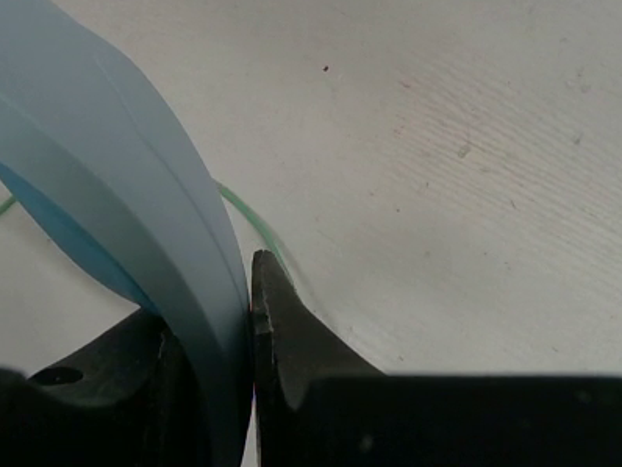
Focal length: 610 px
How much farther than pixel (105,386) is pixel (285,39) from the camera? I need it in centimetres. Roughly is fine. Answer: 22 cm
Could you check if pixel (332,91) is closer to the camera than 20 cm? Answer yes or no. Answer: no
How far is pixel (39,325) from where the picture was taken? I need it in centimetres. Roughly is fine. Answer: 33 cm
